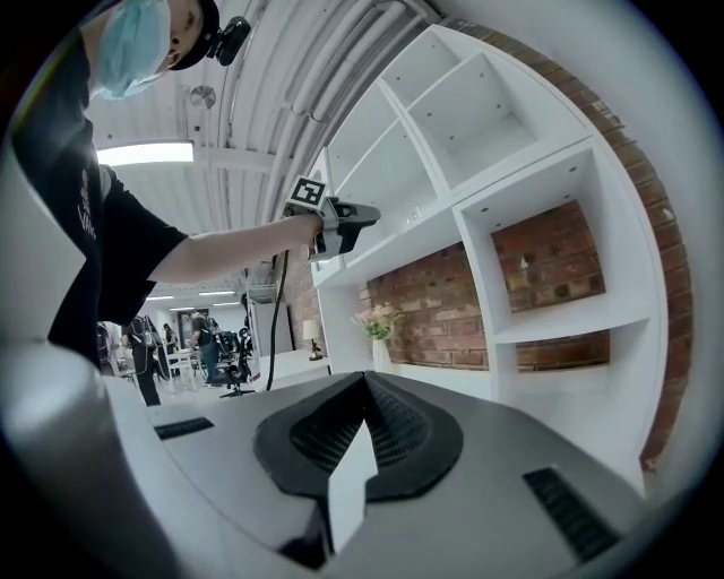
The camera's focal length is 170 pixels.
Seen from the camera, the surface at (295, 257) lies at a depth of 228 cm.
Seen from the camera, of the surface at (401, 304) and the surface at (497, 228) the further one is the surface at (401, 304).
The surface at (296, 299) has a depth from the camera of 233 cm.
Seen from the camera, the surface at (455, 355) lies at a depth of 59 cm.
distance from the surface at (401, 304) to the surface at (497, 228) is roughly 52 cm
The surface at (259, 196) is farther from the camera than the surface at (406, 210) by 140 cm.
